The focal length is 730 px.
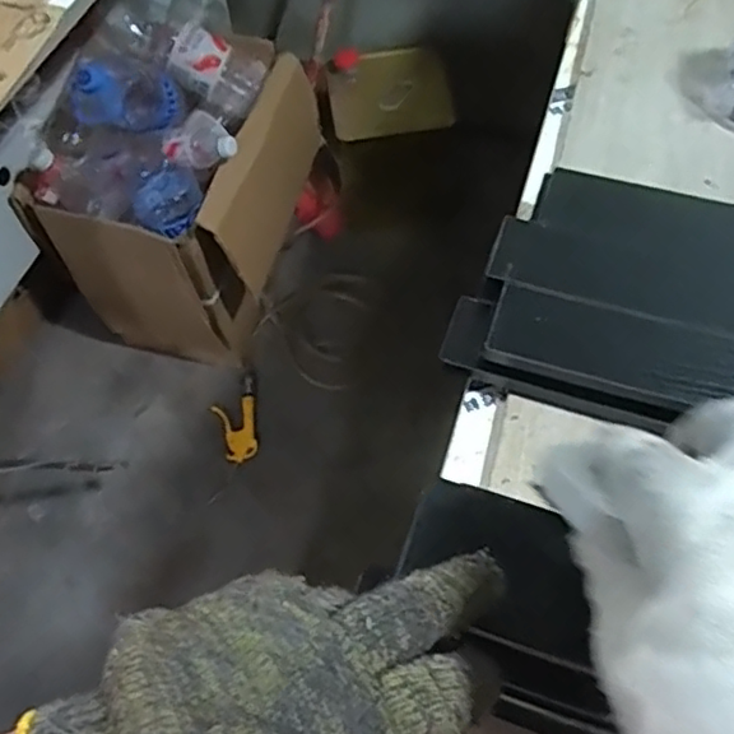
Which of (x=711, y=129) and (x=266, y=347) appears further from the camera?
(x=266, y=347)

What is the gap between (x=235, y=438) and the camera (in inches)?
57.50

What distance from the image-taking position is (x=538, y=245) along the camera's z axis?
502mm

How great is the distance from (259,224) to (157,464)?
1.761 ft

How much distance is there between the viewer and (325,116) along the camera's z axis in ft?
4.595

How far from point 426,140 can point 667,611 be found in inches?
55.59

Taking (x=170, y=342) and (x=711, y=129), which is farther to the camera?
(x=170, y=342)

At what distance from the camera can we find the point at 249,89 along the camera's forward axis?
1.240 m

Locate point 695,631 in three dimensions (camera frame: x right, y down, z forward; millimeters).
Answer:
(82, 66, 183)

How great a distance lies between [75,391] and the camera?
59.66 inches

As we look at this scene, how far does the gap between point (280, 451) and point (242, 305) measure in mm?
310

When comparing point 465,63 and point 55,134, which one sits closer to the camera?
point 55,134

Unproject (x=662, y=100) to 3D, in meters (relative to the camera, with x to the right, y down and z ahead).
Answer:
(0.252, -0.228, 0.625)

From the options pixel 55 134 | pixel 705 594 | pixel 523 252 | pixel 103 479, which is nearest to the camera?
pixel 705 594

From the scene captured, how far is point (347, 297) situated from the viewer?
1595 millimetres

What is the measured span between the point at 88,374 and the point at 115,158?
0.520 meters

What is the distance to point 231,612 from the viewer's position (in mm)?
244

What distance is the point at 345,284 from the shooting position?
1.607m

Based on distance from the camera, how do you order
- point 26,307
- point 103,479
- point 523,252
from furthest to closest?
point 26,307
point 103,479
point 523,252

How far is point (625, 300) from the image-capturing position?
0.482 meters

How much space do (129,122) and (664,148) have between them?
3.153 feet

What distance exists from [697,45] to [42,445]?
1.327 metres

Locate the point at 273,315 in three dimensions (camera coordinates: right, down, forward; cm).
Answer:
(-20.4, -11.3, 159.5)
